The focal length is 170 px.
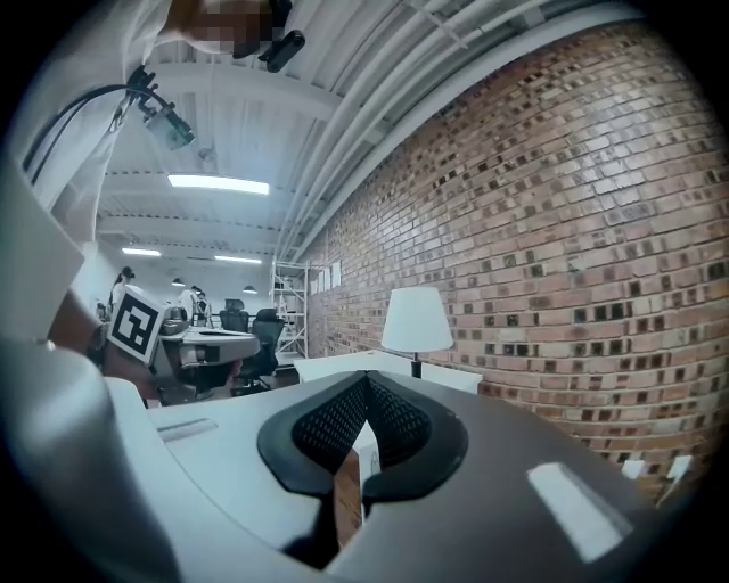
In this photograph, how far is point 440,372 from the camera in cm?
72.2

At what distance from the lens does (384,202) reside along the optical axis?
1322 millimetres

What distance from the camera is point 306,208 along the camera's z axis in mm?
2365

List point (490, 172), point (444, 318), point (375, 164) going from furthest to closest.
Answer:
point (375, 164) > point (490, 172) > point (444, 318)

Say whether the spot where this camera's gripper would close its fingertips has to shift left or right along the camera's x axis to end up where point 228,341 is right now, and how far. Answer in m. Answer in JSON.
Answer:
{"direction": "left", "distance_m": 0.163}

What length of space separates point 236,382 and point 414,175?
317.9 centimetres

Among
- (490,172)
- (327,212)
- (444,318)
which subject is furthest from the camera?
(327,212)

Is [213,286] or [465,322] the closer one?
[465,322]

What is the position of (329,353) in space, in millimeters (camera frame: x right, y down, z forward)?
(-459, 838, 2050)

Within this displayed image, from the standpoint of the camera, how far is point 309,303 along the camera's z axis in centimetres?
291.5

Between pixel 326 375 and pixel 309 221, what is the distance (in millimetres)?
3061

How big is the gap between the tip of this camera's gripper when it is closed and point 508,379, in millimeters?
807

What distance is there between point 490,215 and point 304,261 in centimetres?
334.8

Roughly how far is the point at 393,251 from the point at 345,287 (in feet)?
2.502

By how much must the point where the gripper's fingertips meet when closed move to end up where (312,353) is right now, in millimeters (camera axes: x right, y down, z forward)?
(-878, 1049, 2554)

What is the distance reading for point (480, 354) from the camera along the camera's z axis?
66.1 centimetres

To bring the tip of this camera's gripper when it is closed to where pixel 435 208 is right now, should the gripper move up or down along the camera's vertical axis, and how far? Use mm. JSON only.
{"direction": "up", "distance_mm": 507}

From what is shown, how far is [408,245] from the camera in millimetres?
1083

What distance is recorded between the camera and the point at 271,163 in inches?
73.93

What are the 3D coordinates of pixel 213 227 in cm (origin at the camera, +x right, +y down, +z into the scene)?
(-362.6, -142.2, 315.8)

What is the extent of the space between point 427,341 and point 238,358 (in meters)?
0.401

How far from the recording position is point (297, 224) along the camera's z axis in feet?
9.256

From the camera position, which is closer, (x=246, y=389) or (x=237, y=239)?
(x=246, y=389)

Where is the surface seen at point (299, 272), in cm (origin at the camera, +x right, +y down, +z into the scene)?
(-139.7, -29.6, 342.0)

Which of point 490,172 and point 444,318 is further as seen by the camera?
point 490,172

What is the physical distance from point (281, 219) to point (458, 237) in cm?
362.4

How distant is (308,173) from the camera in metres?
1.664
